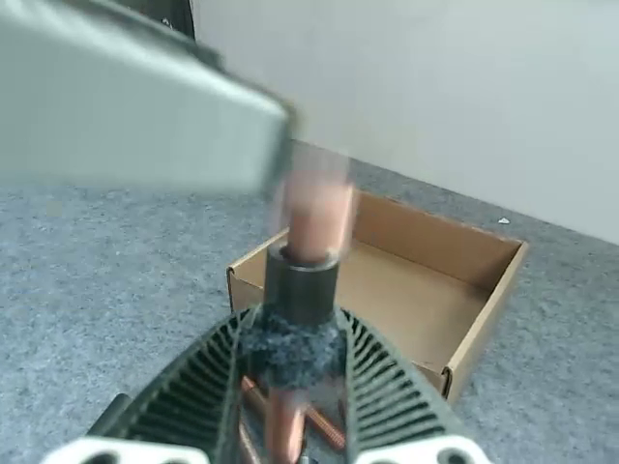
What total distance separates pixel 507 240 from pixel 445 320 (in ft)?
0.248

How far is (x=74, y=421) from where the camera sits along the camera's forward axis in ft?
0.798

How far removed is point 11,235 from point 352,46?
16.26 inches

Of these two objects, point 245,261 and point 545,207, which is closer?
point 245,261

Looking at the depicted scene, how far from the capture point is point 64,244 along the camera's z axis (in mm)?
397

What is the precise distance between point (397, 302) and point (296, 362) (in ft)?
0.796

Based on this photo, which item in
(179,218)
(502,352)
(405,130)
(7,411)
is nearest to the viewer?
(7,411)

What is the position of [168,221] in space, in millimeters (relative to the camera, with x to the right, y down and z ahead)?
(-151, -10, 435)

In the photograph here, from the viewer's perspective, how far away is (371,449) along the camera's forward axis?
77 millimetres

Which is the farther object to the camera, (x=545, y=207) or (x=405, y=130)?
(x=405, y=130)

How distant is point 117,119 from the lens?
6.0 centimetres

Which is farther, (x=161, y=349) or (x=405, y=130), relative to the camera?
(x=405, y=130)

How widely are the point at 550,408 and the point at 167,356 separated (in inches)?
9.38

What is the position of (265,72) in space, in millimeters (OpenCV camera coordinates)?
(-79, -231, 630)

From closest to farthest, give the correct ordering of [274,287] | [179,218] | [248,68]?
[274,287] → [179,218] → [248,68]

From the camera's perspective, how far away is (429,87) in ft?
1.574

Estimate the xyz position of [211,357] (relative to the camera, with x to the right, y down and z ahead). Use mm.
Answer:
(-25, 28, 99)

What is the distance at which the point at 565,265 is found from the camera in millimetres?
385

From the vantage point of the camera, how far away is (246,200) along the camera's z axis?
478 millimetres

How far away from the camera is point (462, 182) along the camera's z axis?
497 mm

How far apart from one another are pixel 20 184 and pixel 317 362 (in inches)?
20.84

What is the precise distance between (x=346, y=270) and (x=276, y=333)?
26.5 centimetres

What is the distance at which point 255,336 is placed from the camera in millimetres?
107
